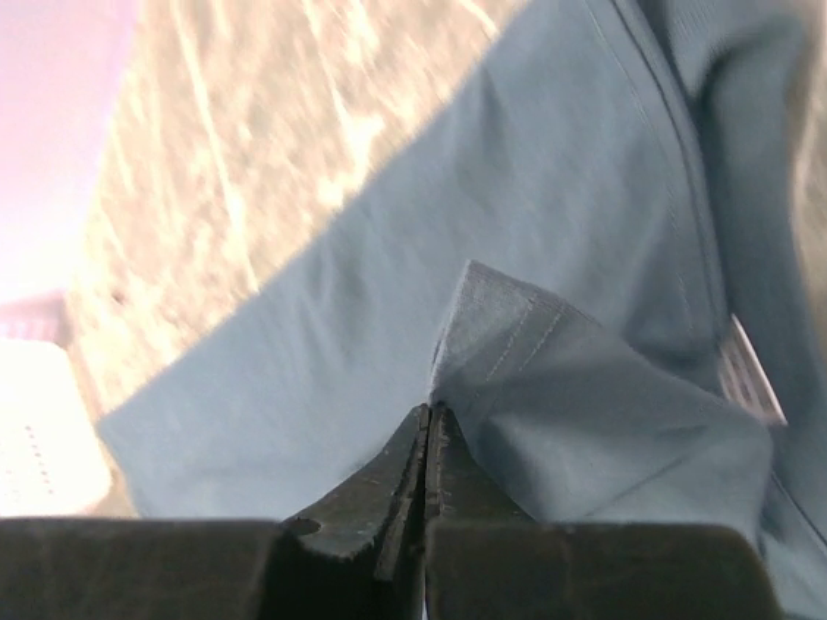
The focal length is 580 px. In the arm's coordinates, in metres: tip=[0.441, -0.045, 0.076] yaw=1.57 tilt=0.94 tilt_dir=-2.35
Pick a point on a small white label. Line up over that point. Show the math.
Small white label: pixel (745, 387)
Spot straight below the gripper: (474, 404)
Gap right in the image ~ 0.055 m
Gap up in the image ~ 0.007 m
Image right, in the arm's axes = (cos(yaw), sin(yaw)) = (cos(1.57), sin(1.57)) = (0.001, 1.000)
Image up, in the arm's axes = (-sin(yaw), cos(yaw)) = (-1.000, 0.001)
Move = gap right * image right + gap up * image up = 0.055 * (0.001, 1.000) + 0.007 * (-1.000, 0.001) = (-0.007, 0.055) m
New position = tip + move = (0.441, -0.045) + (-0.007, 0.055) = (0.434, 0.010) m
Distance to move = sqrt((-0.007)**2 + 0.055**2) = 0.055 m
Lined up before the move (within 0.02 m)? 0.055 >= 0.02, so no
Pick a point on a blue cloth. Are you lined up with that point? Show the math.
Blue cloth: pixel (606, 161)
Spot straight below the gripper: (474, 404)
Gap right in the image ~ 0.010 m
Gap up in the image ~ 0.066 m
Image right, in the arm's axes = (cos(yaw), sin(yaw)) = (cos(1.57), sin(1.57)) = (0.001, 1.000)
Image up, in the arm's axes = (-sin(yaw), cos(yaw)) = (-1.000, 0.001)
Move = gap right * image right + gap up * image up = 0.010 * (0.001, 1.000) + 0.066 * (-1.000, 0.001) = (-0.066, 0.010) m
New position = tip + move = (0.441, -0.045) + (-0.066, 0.010) = (0.375, -0.035) m
Distance to move = sqrt((-0.066)**2 + 0.010**2) = 0.067 m
Lined up (within 0.02 m)? 0.067 >= 0.02, so no
